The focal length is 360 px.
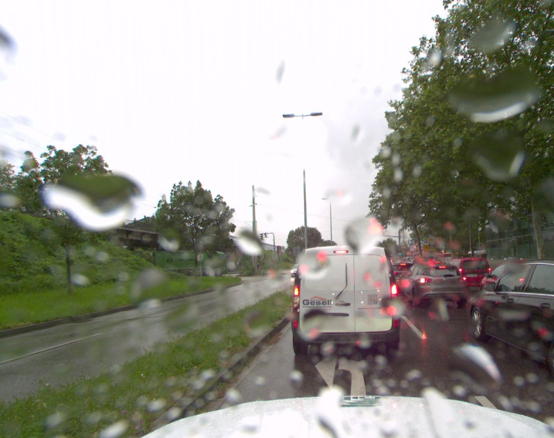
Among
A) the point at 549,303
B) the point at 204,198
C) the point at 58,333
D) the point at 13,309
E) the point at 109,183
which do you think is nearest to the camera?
the point at 549,303

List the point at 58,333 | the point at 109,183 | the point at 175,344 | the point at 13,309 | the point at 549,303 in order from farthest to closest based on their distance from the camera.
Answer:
the point at 109,183, the point at 13,309, the point at 58,333, the point at 175,344, the point at 549,303

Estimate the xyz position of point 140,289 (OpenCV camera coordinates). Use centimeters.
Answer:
(-811, 445, 2426)

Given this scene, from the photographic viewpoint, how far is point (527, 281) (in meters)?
4.50

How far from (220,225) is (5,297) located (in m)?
17.2

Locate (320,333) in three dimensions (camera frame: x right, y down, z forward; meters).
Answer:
(0.70, 1.74, 5.40)

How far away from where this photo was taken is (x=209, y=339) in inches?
248

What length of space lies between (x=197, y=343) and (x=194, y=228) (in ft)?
98.1

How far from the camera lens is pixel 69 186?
18.6 metres

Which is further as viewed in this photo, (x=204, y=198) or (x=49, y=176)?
(x=204, y=198)

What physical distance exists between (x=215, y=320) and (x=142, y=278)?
2124 centimetres

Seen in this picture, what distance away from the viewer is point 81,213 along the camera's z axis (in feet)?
75.9

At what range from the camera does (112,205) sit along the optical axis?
20287 millimetres

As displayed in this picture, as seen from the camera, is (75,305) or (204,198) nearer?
(75,305)

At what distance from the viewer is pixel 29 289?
20996 millimetres

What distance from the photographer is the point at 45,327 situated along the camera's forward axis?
1272cm

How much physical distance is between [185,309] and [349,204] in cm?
1082

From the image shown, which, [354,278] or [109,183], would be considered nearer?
[354,278]

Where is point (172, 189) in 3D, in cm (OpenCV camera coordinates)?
(-861, -235, 3472)

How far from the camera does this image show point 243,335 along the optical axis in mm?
6571

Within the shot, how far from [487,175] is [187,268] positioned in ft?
143

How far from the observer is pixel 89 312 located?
48.8ft

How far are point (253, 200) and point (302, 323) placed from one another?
50.0 m
